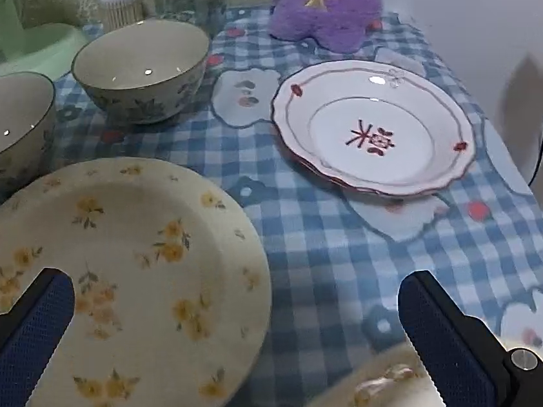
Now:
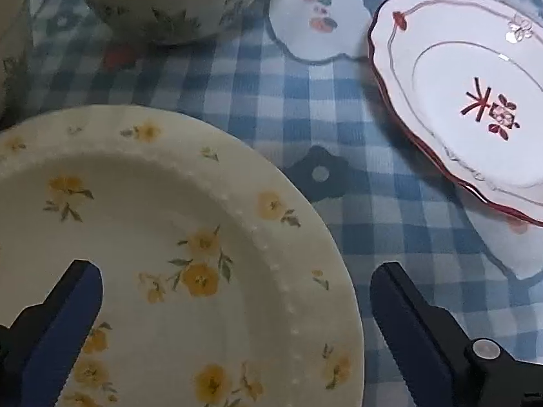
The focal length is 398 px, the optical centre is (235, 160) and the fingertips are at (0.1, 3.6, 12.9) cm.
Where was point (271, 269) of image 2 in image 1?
[211, 235]
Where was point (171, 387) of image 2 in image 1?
[157, 317]
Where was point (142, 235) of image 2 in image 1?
[135, 231]
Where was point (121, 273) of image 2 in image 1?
[123, 255]
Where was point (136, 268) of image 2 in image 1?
[132, 250]
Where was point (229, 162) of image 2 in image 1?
[185, 181]
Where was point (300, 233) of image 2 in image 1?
[226, 212]
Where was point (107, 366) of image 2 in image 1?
[115, 310]
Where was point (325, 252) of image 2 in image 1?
[242, 221]
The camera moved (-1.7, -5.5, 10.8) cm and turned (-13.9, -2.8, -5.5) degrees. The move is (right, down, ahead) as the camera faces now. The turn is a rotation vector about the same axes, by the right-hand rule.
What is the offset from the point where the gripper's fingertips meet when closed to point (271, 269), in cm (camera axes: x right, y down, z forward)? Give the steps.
Same point in image 1: (211, 235)
Lens distortion: small
Without the rotation = (211, 235) rotated by (13.9, 2.8, 5.5) degrees = (228, 136)
Shift in y = 136 - 269 = -133 px
Pixels from centre = 136 - 160 = -24 px
Depth = (focal length * move down - pixels from centre * move ahead) / shift = (398 * (-5.5) - (-24) * 10.8) / (-133) = (-2189 - (-259.2)) / (-133) = -1929.8 / (-133) = 14.5 cm
Right of the camera ≈ 1.4 cm
Down from the camera ≈ 4.1 cm
From the fingertips = (right, down, depth) - fingertips = (1.4, 4.1, 14.5) - (0.1, 3.6, 12.9) = (1.3, 0.5, 1.6) cm
Between the fingers? maybe
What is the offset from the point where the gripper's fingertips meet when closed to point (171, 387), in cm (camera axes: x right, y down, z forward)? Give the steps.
Same point in image 1: (157, 317)
Lens distortion: too large to triangulate
Depth ≈ 13.4 cm
Right of the camera ≈ -2.5 cm
Down from the camera ≈ 8.7 cm
From the fingertips = (right, down, depth) - fingertips = (-2.5, 8.7, 13.4) - (0.1, 3.6, 12.9) = (-2.6, 5.1, 0.5) cm
Between the fingers? no
